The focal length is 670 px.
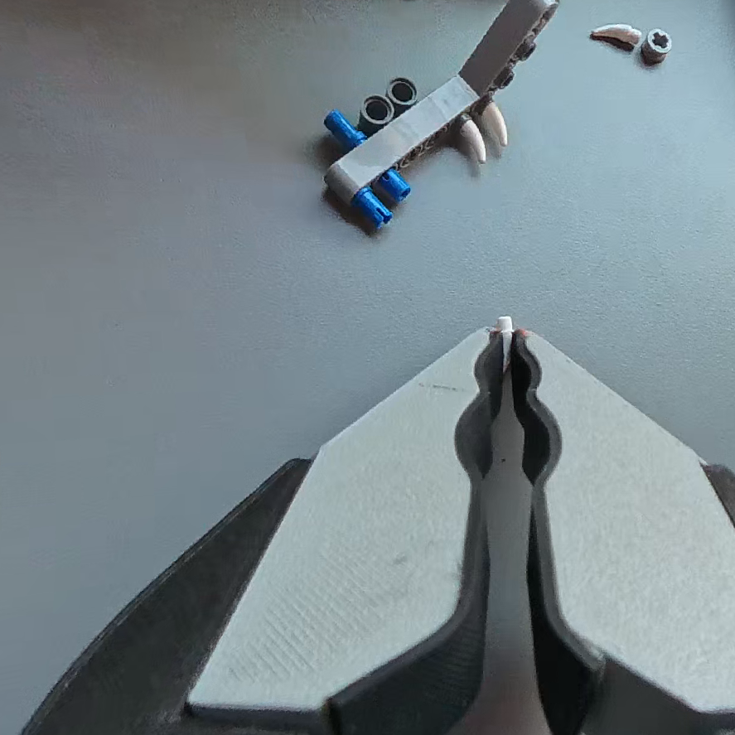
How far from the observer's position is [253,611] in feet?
0.251

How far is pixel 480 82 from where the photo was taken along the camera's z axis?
0.159 m

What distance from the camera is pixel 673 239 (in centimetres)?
16.1

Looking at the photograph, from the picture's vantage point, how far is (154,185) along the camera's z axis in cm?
15.9

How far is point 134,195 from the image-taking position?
0.158 meters

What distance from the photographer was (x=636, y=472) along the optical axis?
0.087 m

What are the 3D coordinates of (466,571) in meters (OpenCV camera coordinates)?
(0.012, 0.024, 0.077)

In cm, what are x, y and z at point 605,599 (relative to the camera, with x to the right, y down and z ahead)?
(2.7, 2.6, 7.0)

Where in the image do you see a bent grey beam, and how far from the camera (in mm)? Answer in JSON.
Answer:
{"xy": [437, 113], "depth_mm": 159}

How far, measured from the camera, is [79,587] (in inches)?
5.36

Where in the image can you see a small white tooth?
[505,324]

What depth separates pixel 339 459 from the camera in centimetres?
9.9
